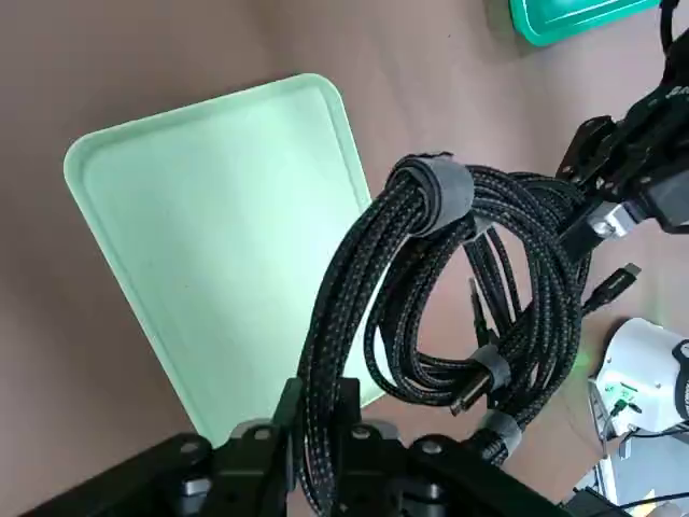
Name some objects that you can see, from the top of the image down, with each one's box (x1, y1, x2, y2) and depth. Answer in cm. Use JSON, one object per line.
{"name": "light green tray", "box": [65, 74, 370, 445], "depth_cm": 41.3}
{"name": "white electronic device", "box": [595, 318, 689, 435], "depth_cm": 71.4}

